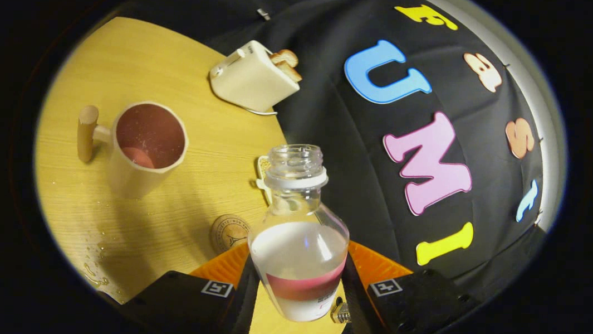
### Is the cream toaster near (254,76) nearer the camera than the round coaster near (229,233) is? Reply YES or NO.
NO.

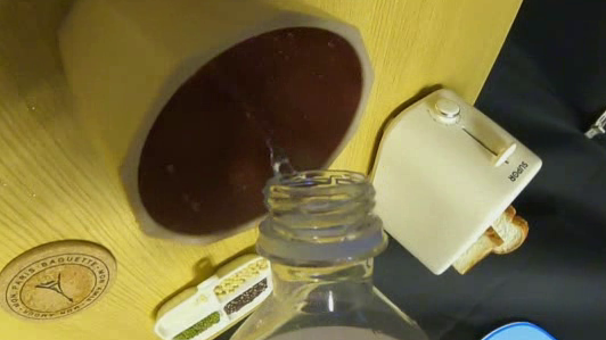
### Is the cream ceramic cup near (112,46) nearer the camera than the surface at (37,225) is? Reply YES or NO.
YES.

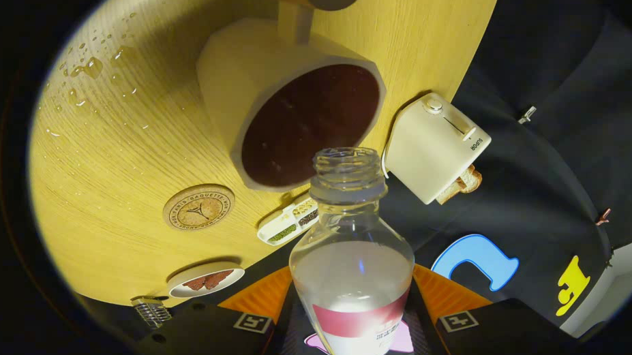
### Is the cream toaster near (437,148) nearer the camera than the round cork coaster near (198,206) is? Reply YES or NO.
NO.

